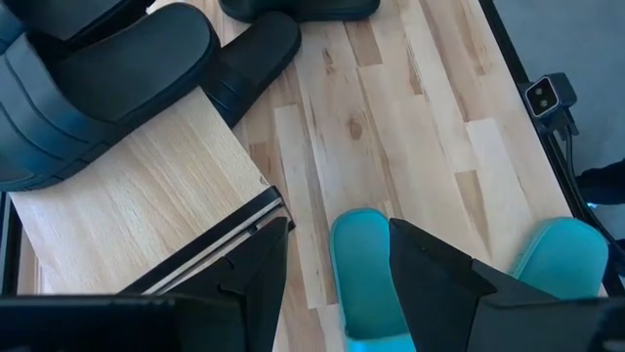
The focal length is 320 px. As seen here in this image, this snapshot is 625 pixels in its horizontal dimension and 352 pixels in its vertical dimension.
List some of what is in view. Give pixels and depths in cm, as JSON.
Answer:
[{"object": "green slide", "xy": [366, 269], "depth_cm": 38.3}]

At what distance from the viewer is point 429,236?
90 millimetres

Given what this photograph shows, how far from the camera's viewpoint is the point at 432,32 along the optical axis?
1.642ft

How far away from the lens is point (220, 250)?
0.25 metres

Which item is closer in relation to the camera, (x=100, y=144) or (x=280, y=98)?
(x=100, y=144)

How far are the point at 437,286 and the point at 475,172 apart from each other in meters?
0.41

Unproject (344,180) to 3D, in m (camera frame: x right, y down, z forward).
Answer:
(0.040, 0.002, 0.433)

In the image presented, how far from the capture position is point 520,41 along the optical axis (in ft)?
4.75

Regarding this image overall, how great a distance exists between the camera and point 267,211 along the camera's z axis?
0.826 ft

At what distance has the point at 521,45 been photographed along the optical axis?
144.2 centimetres

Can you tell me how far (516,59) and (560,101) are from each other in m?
0.11

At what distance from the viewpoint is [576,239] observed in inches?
14.54

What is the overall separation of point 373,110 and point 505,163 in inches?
7.72

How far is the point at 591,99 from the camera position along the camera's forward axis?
1.35 meters

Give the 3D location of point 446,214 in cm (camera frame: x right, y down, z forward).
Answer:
(17.4, 4.7, 41.5)

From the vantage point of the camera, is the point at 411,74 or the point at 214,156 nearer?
the point at 214,156

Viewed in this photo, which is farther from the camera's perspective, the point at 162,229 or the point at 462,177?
the point at 462,177

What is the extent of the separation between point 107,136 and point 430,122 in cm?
39.4
